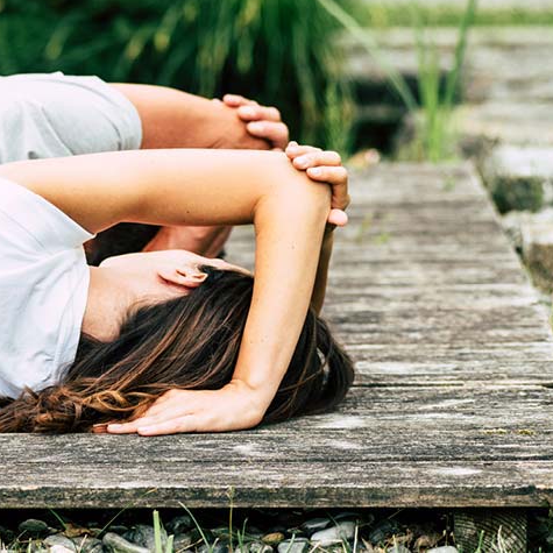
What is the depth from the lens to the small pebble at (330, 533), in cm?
343.4
